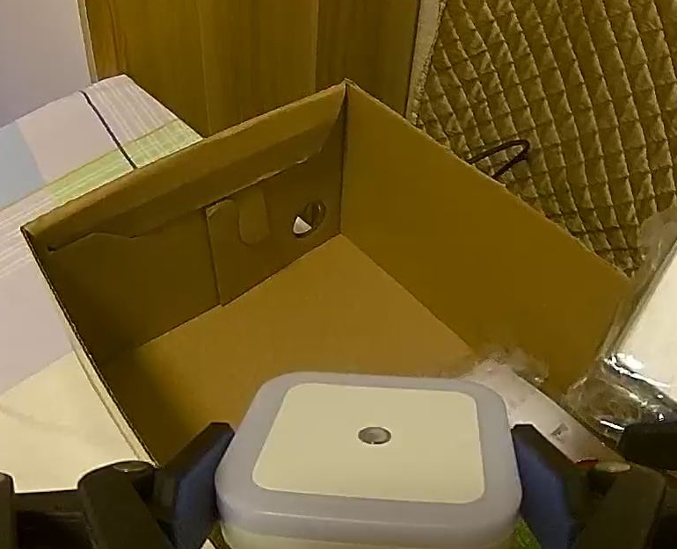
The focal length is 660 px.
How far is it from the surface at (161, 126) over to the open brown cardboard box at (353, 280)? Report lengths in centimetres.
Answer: 24.7 centimetres
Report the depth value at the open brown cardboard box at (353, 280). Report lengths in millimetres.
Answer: 451 millimetres
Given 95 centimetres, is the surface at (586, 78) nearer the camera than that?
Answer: Yep
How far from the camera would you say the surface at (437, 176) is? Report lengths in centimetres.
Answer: 36.0 centimetres
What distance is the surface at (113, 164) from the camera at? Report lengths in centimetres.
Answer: 52.9 centimetres
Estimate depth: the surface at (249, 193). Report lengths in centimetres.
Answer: 38.3 centimetres
